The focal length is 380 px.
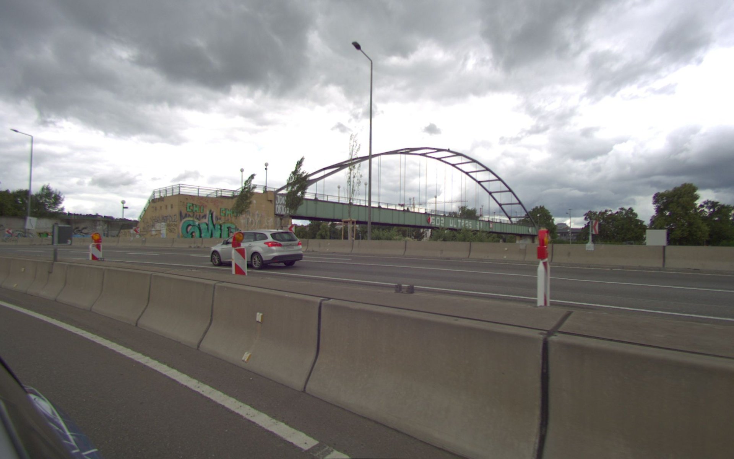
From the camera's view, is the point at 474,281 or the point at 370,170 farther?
the point at 370,170

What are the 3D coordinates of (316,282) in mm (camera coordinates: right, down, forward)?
(-1246, 1483, 10659)

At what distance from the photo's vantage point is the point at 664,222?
77620 millimetres

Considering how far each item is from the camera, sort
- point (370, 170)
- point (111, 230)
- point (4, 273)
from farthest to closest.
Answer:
point (111, 230) > point (370, 170) > point (4, 273)

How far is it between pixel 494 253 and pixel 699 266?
6750 mm

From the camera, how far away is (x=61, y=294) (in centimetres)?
839

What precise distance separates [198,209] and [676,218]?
302 ft

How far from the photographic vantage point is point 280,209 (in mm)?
41518

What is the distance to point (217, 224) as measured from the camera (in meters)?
36.0

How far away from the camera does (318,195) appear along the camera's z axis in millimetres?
45934

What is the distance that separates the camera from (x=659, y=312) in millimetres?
6465

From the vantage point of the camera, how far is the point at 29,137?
3985 centimetres

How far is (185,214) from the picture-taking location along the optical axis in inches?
1332

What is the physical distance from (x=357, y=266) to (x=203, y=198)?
2522 centimetres

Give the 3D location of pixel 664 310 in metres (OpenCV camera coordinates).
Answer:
(5.19, 1.36, 6.52)

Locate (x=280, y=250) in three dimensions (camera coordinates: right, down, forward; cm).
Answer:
(-285, 75, 1341)

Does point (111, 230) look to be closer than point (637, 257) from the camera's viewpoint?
No

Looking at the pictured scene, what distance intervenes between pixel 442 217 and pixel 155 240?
46242 mm

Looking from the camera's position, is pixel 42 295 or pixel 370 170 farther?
pixel 370 170

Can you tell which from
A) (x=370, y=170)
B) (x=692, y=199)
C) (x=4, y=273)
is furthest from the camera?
(x=692, y=199)

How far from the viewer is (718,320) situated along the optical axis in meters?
5.86

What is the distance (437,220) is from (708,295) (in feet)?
187

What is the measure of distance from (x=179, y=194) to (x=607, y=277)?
32710 millimetres
